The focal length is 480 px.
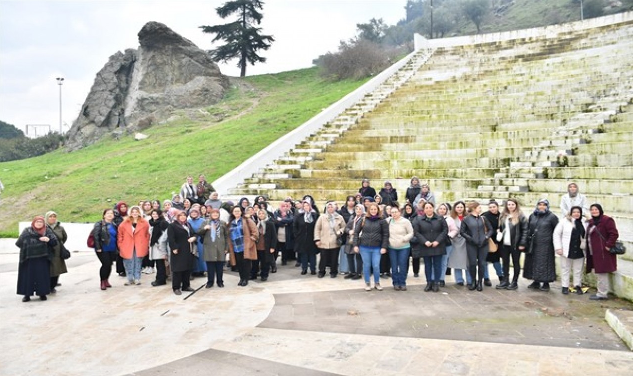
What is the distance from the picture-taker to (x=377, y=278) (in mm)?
8048

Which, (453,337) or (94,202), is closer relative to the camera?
(453,337)

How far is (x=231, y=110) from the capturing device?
29029mm

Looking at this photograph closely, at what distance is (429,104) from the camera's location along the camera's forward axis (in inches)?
736

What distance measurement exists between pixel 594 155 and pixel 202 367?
10.8 meters

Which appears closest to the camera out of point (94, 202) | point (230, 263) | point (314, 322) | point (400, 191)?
point (314, 322)

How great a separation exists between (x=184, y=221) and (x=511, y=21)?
55.4 m

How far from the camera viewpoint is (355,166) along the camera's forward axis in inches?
585

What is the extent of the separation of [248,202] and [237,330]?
4.10m

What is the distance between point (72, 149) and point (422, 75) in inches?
850

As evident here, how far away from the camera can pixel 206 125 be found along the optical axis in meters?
26.2

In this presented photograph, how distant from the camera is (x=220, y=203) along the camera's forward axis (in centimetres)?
1122

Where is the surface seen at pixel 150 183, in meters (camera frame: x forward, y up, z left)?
(16.53, 0.15, 5.73)

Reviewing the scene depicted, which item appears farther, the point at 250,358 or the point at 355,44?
the point at 355,44

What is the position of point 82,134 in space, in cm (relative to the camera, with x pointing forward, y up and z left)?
(3058, 343, 1492)

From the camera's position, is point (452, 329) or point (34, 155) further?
point (34, 155)

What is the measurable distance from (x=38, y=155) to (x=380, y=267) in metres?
33.5

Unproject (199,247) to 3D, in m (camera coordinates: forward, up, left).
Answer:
(9.40, -1.16, 2.29)

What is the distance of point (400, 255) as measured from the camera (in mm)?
8110

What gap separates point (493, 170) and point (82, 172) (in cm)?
1663

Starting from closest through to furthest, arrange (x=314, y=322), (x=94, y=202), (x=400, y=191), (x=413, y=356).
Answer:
(x=413, y=356) → (x=314, y=322) → (x=400, y=191) → (x=94, y=202)

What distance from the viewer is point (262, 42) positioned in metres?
40.8

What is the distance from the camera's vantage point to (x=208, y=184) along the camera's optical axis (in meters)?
13.5
